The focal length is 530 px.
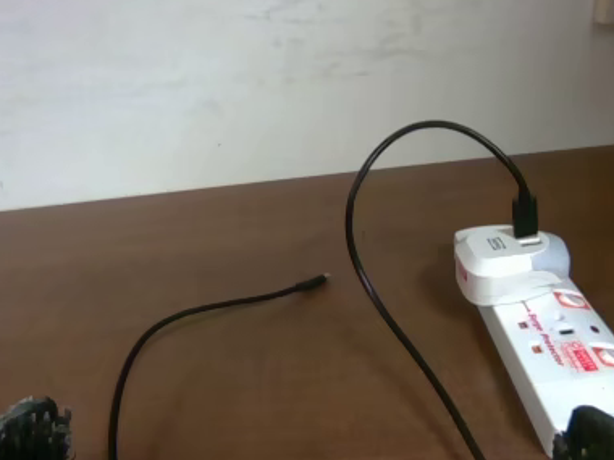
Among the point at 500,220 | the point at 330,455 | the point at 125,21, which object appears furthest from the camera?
the point at 125,21

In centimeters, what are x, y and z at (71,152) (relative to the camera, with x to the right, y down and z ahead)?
(-26.9, -8.9, 60.6)

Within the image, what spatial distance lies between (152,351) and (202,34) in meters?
0.335

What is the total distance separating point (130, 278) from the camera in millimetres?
474

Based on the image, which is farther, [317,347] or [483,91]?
[483,91]

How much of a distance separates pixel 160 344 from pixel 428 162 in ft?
1.261

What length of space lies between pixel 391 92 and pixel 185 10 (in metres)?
0.234

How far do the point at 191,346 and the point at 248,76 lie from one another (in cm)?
31.4

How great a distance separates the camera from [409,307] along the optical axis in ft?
1.287

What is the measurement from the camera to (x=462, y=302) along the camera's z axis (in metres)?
0.391

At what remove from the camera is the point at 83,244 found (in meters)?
0.541

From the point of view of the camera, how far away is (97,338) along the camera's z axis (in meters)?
0.403

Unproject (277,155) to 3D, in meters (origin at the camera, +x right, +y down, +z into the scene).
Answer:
(-0.034, -0.087, 0.615)

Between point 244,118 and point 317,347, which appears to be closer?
point 317,347

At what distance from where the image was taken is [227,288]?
17.46 inches

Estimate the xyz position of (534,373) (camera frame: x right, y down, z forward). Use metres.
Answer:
(0.127, 0.080, 0.289)

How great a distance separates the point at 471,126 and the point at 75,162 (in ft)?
1.510

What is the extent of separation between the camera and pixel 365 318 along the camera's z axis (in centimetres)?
38.6

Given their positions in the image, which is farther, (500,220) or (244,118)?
(244,118)

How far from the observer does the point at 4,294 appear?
473 mm

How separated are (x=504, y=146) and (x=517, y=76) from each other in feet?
0.267

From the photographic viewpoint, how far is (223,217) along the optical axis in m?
0.558

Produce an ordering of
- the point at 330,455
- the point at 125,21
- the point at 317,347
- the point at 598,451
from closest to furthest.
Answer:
1. the point at 598,451
2. the point at 330,455
3. the point at 317,347
4. the point at 125,21
